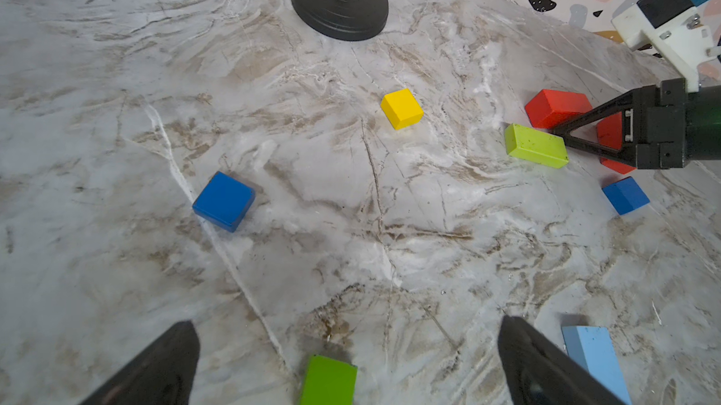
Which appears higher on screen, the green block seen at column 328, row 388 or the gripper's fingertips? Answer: the gripper's fingertips
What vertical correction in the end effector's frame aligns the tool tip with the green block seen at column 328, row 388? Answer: 4 inches down
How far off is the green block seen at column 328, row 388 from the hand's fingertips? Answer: about 4 inches
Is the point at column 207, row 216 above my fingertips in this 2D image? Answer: yes
